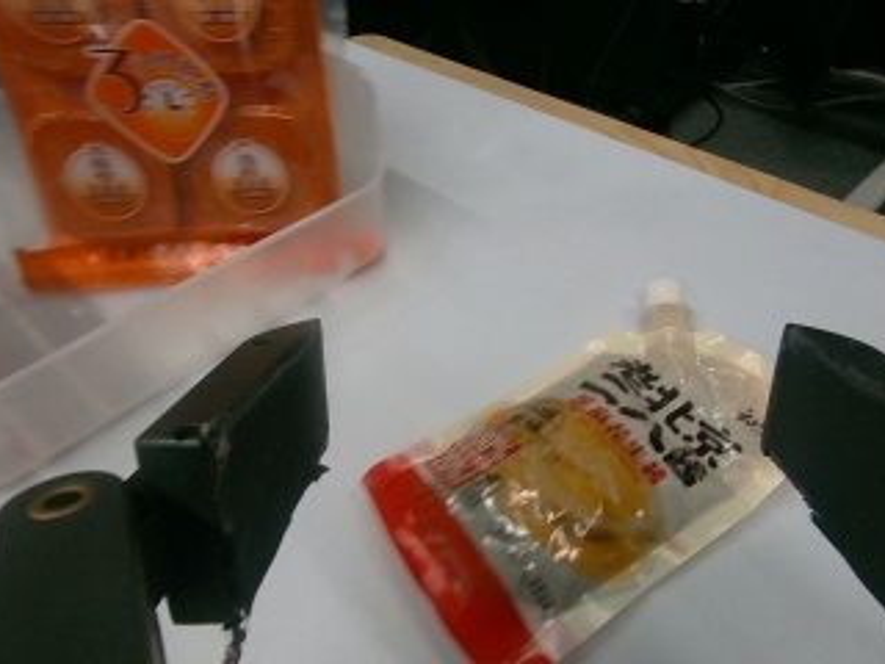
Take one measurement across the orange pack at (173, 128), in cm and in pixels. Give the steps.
Real span ≈ 14.1 cm
Endpoints: (26, 147), (328, 110)
Span in the image = sqrt((328 - 26)^2 + (147 - 110)^2) = 304 px
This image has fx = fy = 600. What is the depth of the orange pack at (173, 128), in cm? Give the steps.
Distance = focal length * real span / span in the image = 600 * 14.1 / 304 = 27.8 cm
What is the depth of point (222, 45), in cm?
26.6
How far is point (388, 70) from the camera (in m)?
0.50
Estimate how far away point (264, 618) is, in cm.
19.7
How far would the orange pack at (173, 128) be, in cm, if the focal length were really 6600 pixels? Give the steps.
Distance = focal length * real span / span in the image = 6600 * 14.1 / 304 = 306.1 cm
